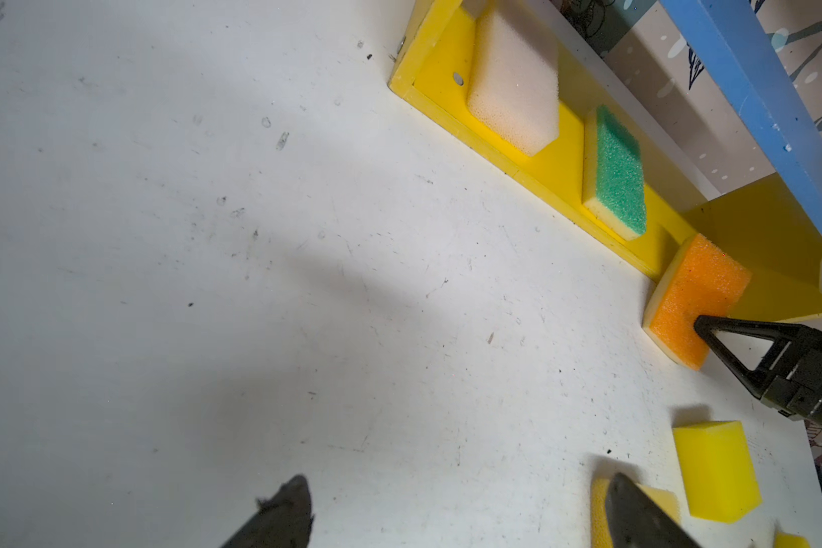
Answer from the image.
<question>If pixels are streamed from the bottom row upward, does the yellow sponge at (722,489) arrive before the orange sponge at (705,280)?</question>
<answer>yes</answer>
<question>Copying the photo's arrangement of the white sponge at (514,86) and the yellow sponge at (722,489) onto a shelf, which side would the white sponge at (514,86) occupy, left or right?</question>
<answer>left</answer>
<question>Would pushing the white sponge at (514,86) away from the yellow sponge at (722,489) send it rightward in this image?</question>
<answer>no</answer>
